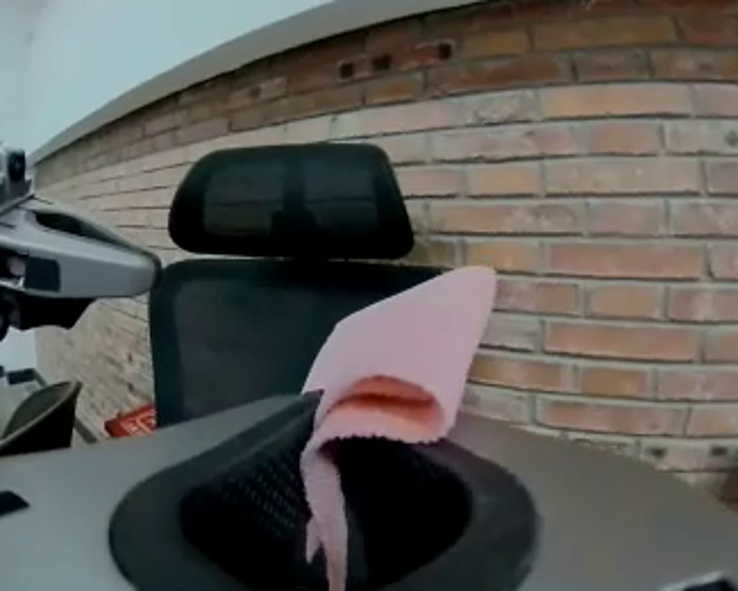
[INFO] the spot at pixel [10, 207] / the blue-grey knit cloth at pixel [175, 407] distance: not in view
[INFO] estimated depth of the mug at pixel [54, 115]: not in the image
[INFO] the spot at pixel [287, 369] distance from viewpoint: 0.551 m
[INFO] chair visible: true
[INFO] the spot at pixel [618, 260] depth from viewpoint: 0.465 m
